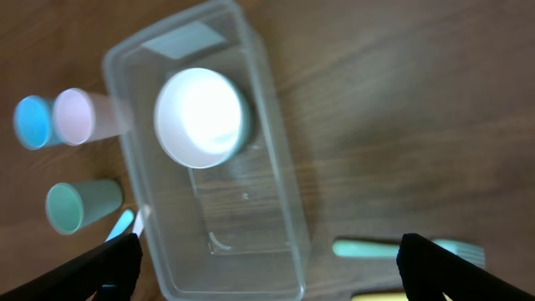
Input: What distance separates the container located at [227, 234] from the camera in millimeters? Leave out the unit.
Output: 409
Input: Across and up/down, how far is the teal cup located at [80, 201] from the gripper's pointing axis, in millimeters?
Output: 270 left; 161 down
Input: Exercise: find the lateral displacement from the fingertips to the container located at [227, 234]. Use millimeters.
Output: 58 left
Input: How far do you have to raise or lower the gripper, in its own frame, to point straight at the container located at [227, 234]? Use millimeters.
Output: 216 down
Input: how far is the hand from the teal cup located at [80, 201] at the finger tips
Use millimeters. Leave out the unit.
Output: 402
